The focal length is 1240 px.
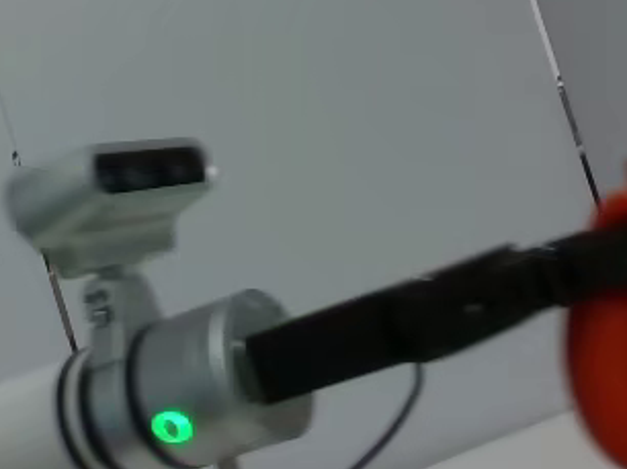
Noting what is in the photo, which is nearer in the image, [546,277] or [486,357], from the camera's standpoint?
[546,277]

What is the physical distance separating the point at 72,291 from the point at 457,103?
319mm

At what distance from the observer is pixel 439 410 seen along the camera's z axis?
93.6 centimetres

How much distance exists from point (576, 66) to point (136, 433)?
1.837 feet

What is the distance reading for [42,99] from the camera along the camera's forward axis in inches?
33.37

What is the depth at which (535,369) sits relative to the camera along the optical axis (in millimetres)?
956

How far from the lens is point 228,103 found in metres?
0.887

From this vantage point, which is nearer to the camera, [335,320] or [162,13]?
[335,320]

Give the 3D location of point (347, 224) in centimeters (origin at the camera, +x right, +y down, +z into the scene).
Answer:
(2.5, -0.8, 91.4)

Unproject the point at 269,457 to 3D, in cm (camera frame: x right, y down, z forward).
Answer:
(-3.2, 15.9, 90.4)

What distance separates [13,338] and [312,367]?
442mm

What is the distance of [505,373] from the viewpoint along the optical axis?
94.9 centimetres

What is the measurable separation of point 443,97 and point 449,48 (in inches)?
1.48

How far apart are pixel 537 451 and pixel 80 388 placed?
0.472 m

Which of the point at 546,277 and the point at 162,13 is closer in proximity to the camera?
the point at 546,277

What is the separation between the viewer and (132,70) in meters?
0.866

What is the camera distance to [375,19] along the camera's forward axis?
36.15 inches

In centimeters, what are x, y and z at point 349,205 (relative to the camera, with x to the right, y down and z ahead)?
(2.6, -2.1, 91.5)

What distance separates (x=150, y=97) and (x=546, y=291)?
47.9cm

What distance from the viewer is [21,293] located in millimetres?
847

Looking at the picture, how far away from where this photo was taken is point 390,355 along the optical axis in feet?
1.463
